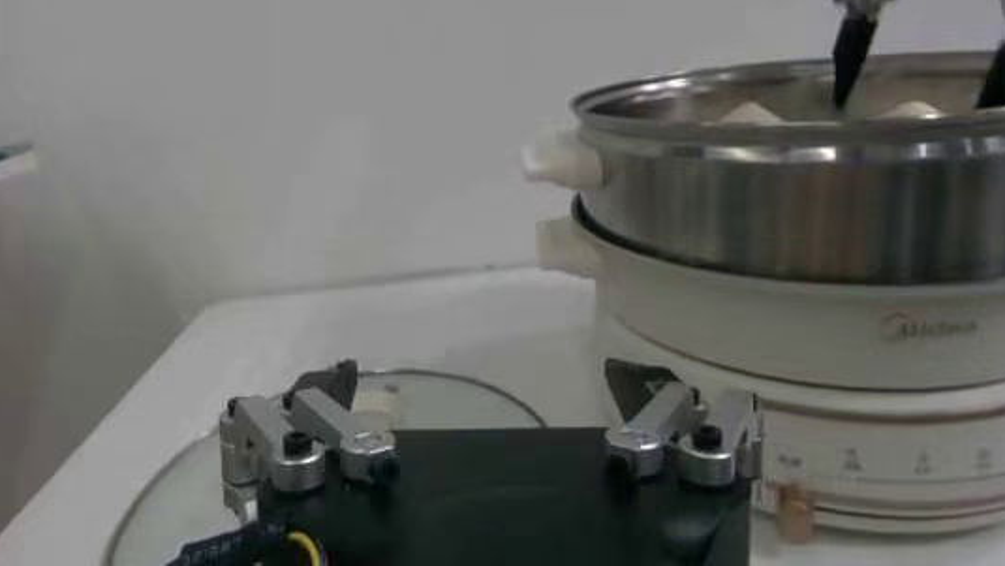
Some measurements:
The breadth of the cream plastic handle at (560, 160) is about 4.8 cm.
